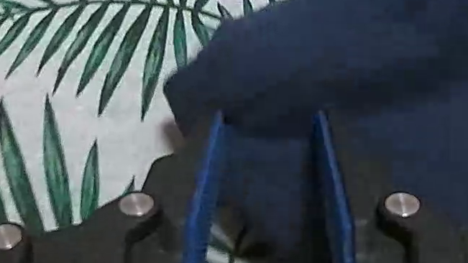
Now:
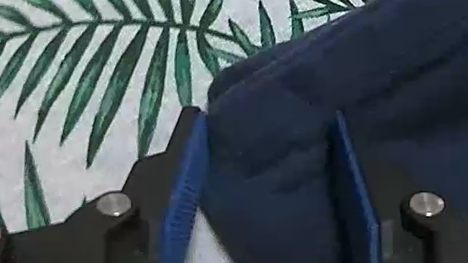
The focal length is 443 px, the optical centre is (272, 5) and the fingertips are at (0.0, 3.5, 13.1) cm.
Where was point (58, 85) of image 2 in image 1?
[75, 49]
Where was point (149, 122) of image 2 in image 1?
[151, 80]
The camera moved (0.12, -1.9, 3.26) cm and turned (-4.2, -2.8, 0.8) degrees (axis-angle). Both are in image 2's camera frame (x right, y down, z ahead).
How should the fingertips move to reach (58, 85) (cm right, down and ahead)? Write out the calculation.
Match in image 1: (75, 49)
Lens distortion: significant, but it mostly cancels in the depth
With the camera's turn undone = (75, 49) rotated by (4.2, 2.8, -0.8) degrees = (102, 18)
Disparity in y = 18 - 85 = -67 px
Pixels from centre = 18 - 5 = 13 px
Depth = (focal length * move down - pixels from centre * move ahead) / disparity = (443 * (-1.9) - 13 * 3.26) / (-67) = (-841.7 - 42.38) / (-67) = -884.08 / (-67) = 13.2 cm
Right of the camera ~ -7.1 cm
Down from the camera ~ 2.6 cm
Offset = (right, down, depth) - fingertips = (-7.1, 2.6, 13.2) - (0.0, 3.5, 13.1) = (-7.1, -0.9, 0.1) cm
Between the fingers? no
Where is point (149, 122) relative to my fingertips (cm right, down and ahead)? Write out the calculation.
Match in image 1: (151, 80)
Lens distortion: small
With the camera's turn undone = (151, 80) rotated by (4.2, 2.8, -0.8) degrees = (176, 48)
Disparity in y = 48 - 122 = -74 px
Pixels from centre = 48 - 5 = 43 px
Depth = (focal length * move down - pixels from centre * move ahead) / disparity = (443 * (-1.9) - 43 * 3.26) / (-74) = (-841.7 - 140.18) / (-74) = -981.88 / (-74) = 13.3 cm
Right of the camera ~ -3.9 cm
Down from the camera ~ 3.7 cm
Offset = (right, down, depth) - fingertips = (-3.9, 3.7, 13.3) - (0.0, 3.5, 13.1) = (-3.9, 0.2, 0.2) cm
Between the fingers? maybe
